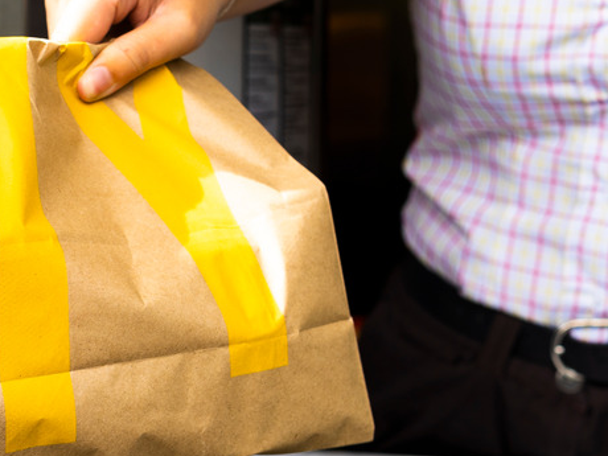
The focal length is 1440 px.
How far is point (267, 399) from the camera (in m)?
0.66
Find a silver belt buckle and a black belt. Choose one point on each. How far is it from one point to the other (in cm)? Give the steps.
Silver belt buckle: at (558, 350), depth: about 96.5 cm
Black belt: at (535, 337), depth: about 98.2 cm
Gap across the image: about 1.3 cm
Depth gap = 98.2 - 96.5 = 1.7 cm
Total distance = sqrt(gap across the image^2 + depth gap^2) = sqrt(1.3^2 + 1.7^2) = 2.1 cm
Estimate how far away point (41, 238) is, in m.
0.61
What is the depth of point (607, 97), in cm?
93.2
